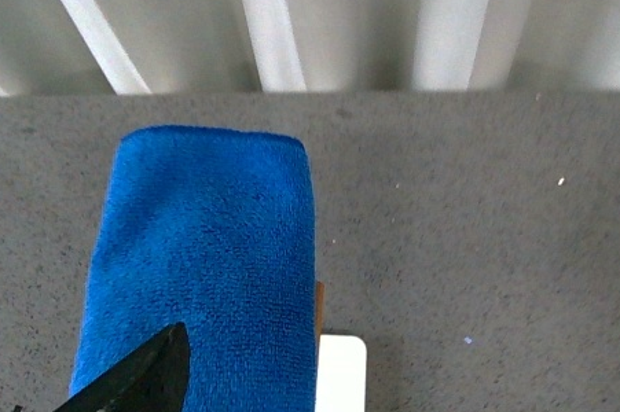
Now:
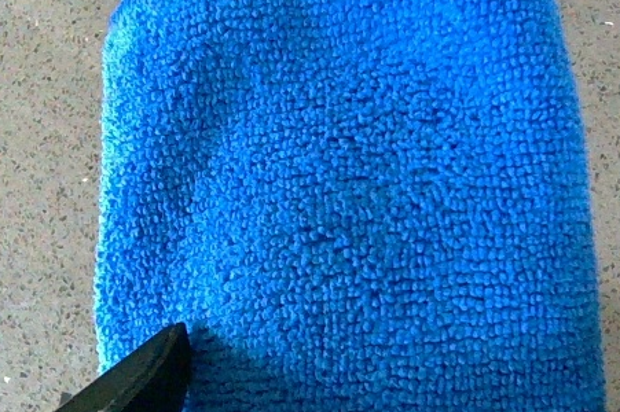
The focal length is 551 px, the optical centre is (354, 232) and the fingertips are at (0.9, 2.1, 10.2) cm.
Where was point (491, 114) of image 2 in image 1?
[278, 197]
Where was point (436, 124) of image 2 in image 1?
[258, 199]
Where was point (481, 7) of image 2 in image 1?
[279, 160]
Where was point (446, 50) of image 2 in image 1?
[265, 173]
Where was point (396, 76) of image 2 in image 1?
[245, 179]
